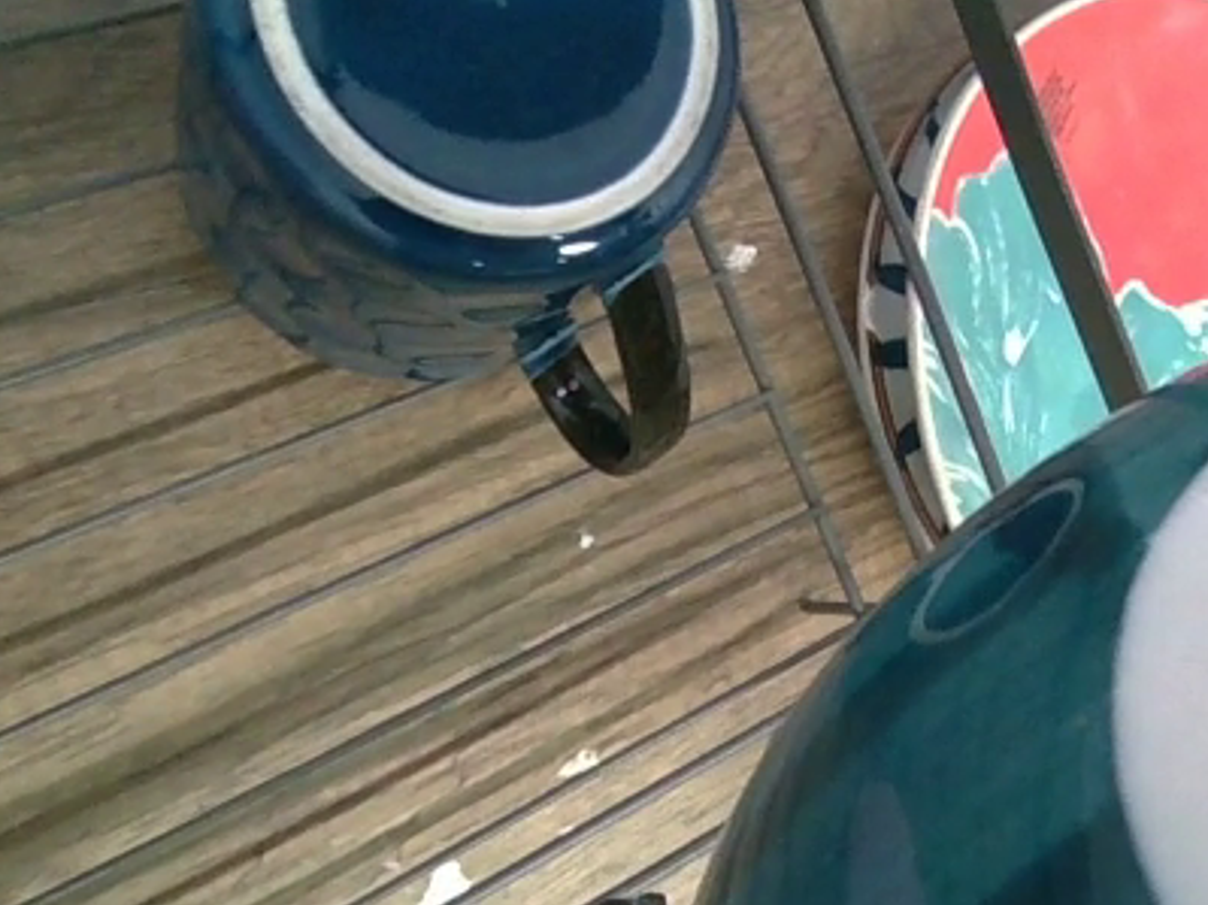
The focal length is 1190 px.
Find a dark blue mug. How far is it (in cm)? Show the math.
Position in the image: (458, 71)
Edge pixels: (180, 96), (722, 147)
Size in pixels = √((722 - 180)² + (147 - 96)²) = 544 px
Real size ≈ 8.2 cm
Distance = focal length · real size / size in pixels = 1190 · 8.2 / 544 = 17.9 cm
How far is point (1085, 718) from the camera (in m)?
0.061
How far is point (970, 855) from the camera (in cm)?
6.1
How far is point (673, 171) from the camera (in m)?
0.185
